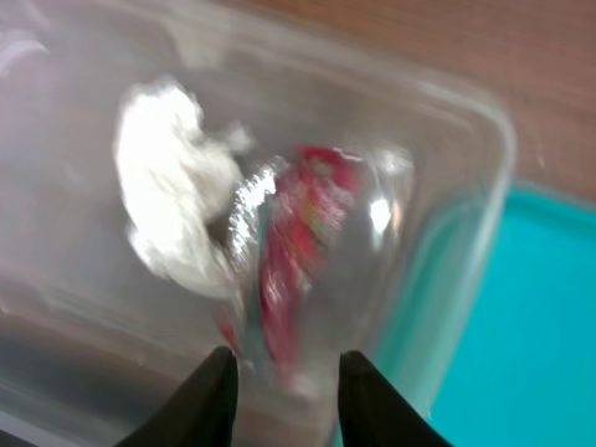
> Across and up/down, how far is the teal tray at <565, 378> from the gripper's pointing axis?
Right: 17 cm, down: 11 cm.
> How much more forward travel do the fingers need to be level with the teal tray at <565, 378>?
Approx. 10 cm.
